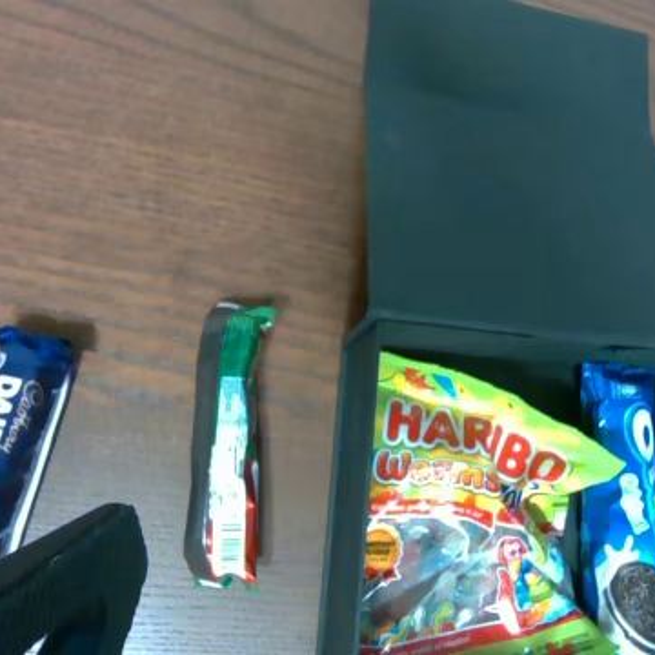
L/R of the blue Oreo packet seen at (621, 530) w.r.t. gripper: right
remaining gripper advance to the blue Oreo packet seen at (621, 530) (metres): 0.163
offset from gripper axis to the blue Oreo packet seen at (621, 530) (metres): right: 0.112 and down: 0.162
